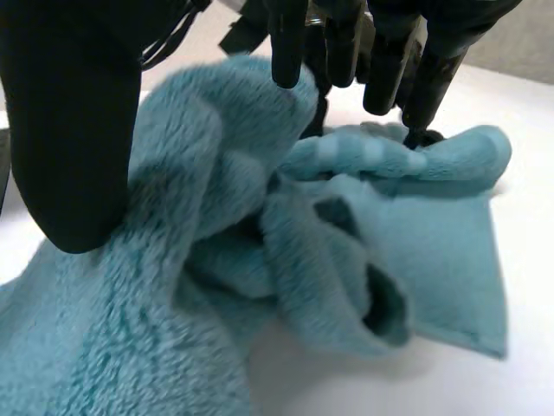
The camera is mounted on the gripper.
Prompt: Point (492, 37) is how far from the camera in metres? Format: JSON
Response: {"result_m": 0.736}

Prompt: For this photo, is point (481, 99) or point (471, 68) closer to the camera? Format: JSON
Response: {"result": "point (481, 99)"}

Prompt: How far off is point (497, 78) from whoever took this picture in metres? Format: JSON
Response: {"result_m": 0.716}

